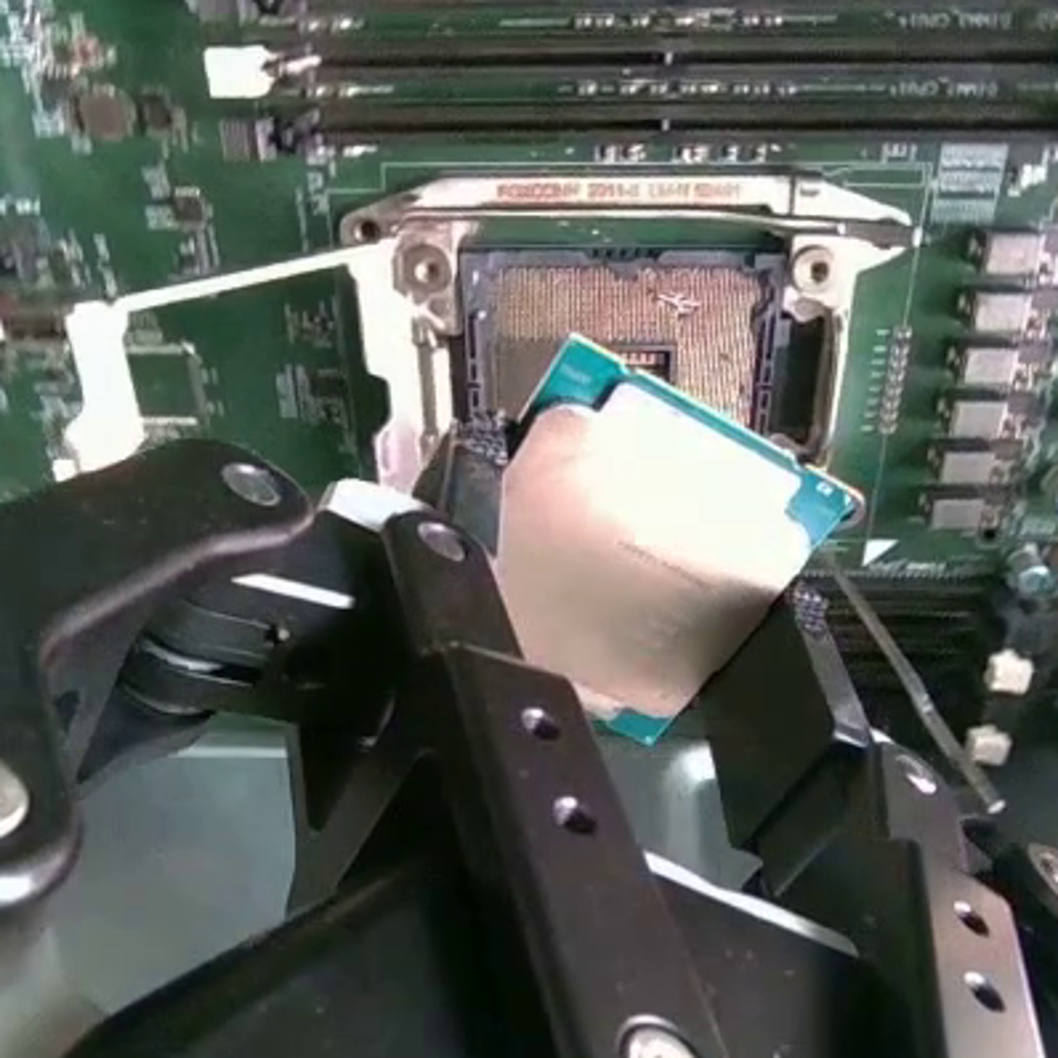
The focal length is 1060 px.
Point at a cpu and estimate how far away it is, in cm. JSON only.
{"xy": [657, 538], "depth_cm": 14.4}
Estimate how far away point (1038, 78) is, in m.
0.170
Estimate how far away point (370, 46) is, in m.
0.172
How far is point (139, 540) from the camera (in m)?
0.089
